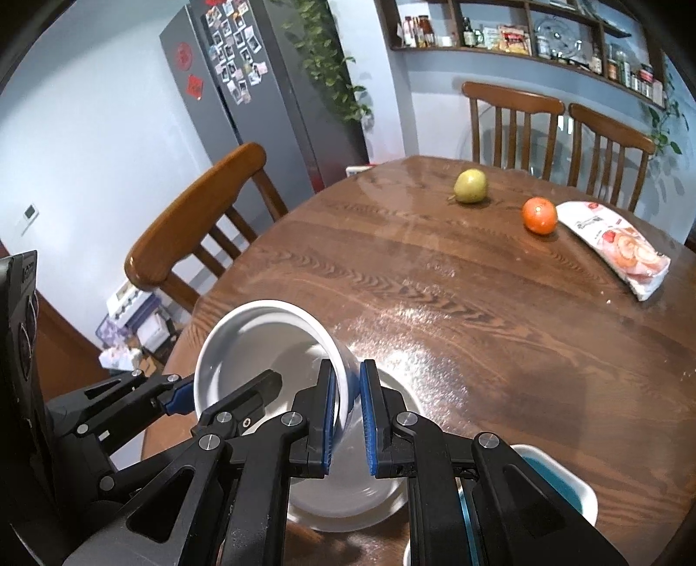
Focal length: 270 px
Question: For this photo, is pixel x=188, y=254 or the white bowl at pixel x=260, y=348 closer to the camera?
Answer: The white bowl at pixel x=260, y=348

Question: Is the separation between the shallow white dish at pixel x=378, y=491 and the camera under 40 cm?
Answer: Yes

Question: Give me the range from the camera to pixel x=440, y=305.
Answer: 29.5 cm

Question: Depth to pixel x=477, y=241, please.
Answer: 34.6 cm

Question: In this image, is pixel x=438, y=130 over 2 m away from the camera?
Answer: No

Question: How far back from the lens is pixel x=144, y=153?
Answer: 105.8 cm

